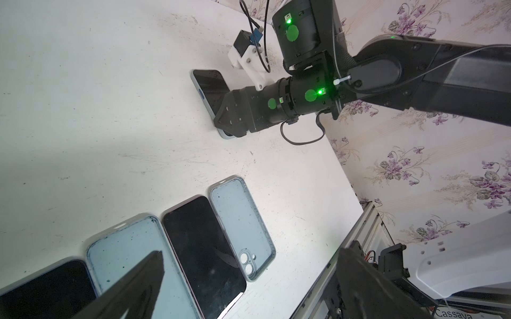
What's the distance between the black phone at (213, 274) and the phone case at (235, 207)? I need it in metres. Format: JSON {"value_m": 0.096}
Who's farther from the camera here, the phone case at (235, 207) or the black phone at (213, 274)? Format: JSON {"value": "phone case"}
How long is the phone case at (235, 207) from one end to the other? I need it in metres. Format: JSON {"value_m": 0.156}
